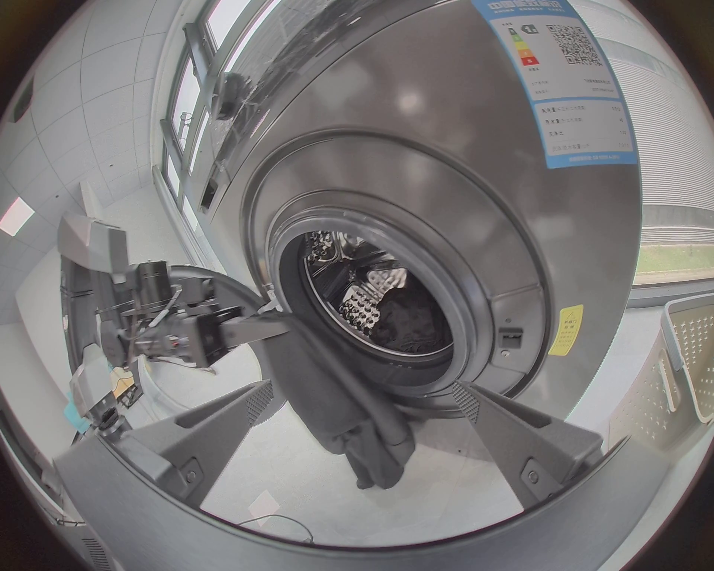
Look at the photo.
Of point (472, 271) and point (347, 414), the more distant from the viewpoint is point (347, 414).
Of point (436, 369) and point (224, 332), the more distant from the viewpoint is point (436, 369).
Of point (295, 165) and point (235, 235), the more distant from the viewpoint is point (235, 235).
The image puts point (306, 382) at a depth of 0.20 meters.
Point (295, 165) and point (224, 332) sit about 0.18 meters from each other.
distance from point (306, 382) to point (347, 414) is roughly 0.07 meters
